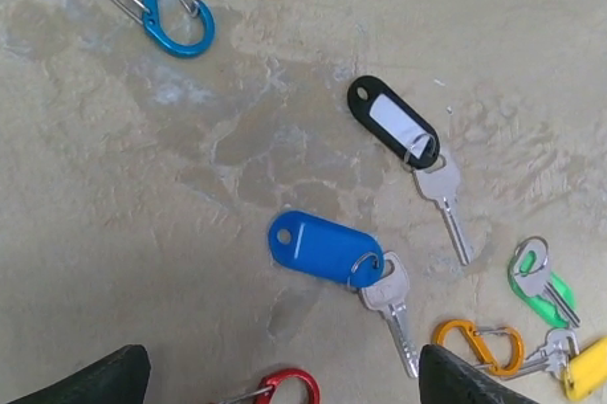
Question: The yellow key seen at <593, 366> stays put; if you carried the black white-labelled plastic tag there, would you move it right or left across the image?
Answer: Right

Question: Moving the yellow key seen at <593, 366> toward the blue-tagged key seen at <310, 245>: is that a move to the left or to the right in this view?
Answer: Left

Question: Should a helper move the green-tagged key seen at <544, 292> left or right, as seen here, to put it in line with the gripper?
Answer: Left

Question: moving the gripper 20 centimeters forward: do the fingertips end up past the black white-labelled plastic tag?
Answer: Yep

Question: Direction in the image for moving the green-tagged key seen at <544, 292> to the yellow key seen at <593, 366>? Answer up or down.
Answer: Down

